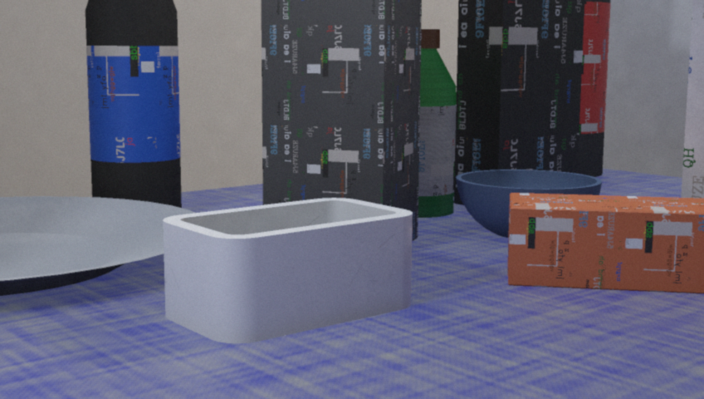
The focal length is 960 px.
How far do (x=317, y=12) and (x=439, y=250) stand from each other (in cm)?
15.2

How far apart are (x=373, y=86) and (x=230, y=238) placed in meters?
0.165

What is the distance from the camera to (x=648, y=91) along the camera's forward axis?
105.3 cm

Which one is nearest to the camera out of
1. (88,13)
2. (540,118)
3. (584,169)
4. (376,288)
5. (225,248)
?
(225,248)

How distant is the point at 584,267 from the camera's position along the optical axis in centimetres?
46.4

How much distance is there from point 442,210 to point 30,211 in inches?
10.65

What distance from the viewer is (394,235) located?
419mm

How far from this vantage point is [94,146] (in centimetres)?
63.5

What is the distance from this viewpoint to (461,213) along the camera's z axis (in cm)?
67.7

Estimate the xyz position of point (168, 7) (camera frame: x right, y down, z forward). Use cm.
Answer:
(-12.0, -12.6, 62.9)

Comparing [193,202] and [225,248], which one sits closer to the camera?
[225,248]

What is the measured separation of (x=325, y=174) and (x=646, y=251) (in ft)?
0.566

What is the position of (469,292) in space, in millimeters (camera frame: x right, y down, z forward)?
(56, 44, 459)

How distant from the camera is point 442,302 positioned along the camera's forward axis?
441mm

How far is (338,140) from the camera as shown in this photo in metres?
0.519

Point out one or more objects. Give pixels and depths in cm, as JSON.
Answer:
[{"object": "tray", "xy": [286, 267], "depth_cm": 38.5}]

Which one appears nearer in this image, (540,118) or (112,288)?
(112,288)

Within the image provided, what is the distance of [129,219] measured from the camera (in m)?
0.578
